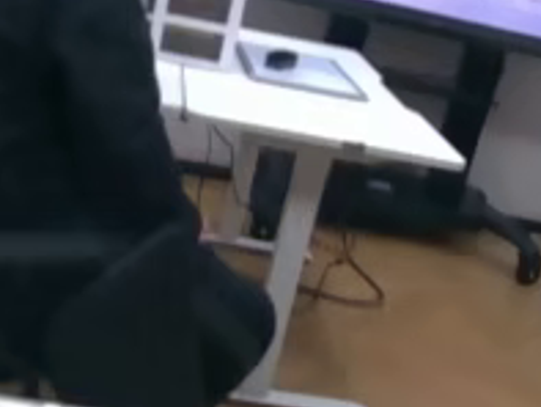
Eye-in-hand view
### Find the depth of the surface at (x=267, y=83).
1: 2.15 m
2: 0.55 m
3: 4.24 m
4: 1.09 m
1

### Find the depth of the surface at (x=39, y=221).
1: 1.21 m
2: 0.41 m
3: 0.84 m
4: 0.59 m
1

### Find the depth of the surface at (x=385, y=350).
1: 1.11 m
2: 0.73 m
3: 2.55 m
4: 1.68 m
3

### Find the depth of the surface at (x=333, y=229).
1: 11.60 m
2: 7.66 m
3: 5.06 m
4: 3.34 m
4

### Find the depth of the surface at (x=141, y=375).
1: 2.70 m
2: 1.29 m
2

